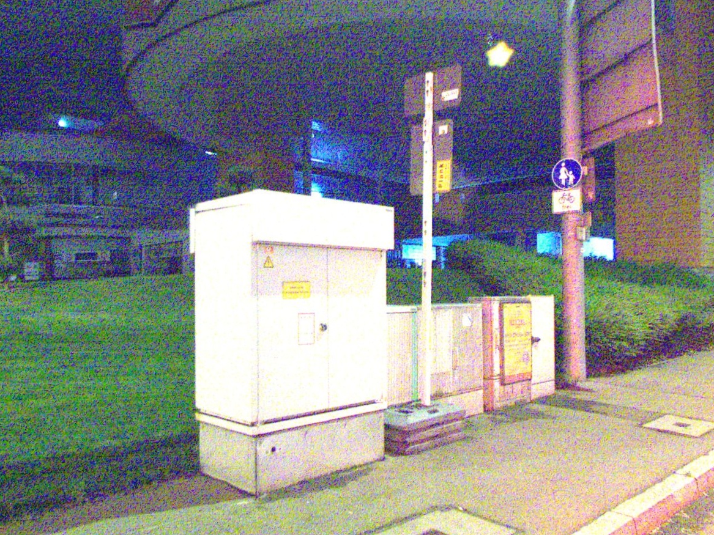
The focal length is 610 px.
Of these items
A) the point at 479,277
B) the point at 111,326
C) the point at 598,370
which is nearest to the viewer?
the point at 111,326

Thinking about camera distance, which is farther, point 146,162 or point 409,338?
point 146,162

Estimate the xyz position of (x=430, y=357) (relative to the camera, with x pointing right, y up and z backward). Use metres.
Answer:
(0.69, -0.83, -5.80)

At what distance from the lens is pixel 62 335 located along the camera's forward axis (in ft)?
22.8

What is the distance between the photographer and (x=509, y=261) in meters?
13.5

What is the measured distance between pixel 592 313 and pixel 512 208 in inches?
1506

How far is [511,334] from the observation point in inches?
268

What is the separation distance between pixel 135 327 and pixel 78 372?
231 centimetres

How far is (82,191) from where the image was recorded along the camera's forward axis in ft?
190

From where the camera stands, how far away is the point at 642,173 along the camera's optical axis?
26250mm

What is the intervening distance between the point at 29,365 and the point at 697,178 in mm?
25679

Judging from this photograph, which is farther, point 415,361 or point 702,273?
point 702,273

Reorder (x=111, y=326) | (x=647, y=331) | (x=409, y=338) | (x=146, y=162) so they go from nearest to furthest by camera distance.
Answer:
(x=409, y=338) < (x=111, y=326) < (x=647, y=331) < (x=146, y=162)

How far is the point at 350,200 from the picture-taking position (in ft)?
14.4

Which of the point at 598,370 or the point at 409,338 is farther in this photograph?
the point at 598,370

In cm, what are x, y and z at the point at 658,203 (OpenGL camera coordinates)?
(1235, 253, -2580)

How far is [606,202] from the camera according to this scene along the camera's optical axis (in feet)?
137

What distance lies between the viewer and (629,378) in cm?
853

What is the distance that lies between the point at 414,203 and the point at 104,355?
47.6 m

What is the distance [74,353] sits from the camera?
635 cm

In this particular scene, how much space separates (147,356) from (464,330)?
138 inches

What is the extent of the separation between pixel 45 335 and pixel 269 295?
4184 millimetres

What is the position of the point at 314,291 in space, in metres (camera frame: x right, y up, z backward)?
(-0.30, -0.17, -4.23)
